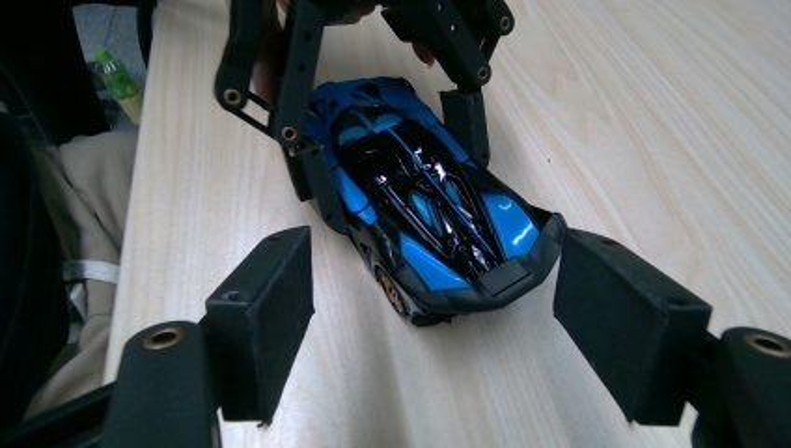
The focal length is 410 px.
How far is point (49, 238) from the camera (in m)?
0.249
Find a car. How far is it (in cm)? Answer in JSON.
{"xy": [457, 245], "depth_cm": 14.9}
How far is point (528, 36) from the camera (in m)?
0.276
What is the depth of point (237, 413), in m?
0.072
